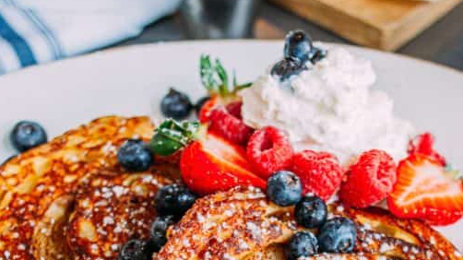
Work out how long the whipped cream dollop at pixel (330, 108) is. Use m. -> 0.065 meters
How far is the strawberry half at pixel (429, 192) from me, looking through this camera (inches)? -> 16.1 inches
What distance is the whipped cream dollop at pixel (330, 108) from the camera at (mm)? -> 418 millimeters
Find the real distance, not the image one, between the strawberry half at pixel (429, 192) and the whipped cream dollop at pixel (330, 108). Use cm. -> 4.9 centimeters
